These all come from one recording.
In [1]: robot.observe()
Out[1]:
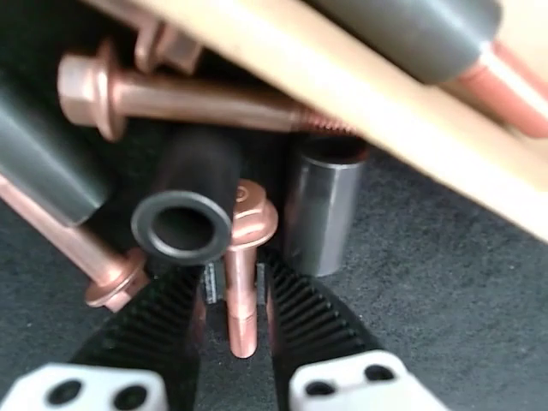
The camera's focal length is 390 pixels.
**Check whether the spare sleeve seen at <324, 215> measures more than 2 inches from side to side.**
No.

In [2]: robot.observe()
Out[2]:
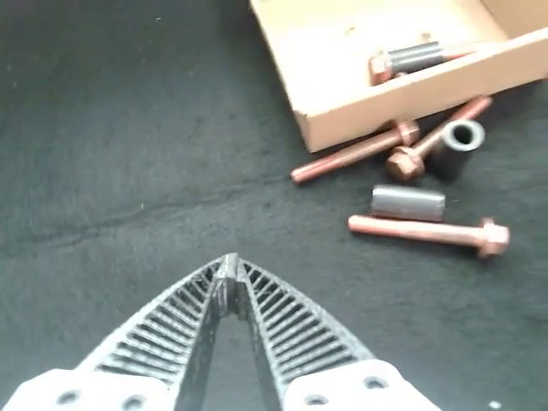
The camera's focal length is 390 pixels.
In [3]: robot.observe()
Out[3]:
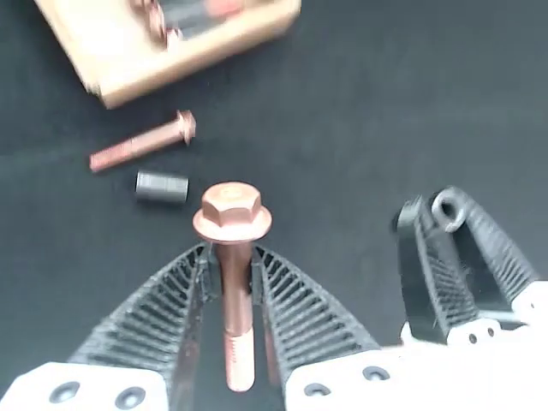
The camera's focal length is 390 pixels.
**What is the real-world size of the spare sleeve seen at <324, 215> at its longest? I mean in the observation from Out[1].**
close to 1.5 inches

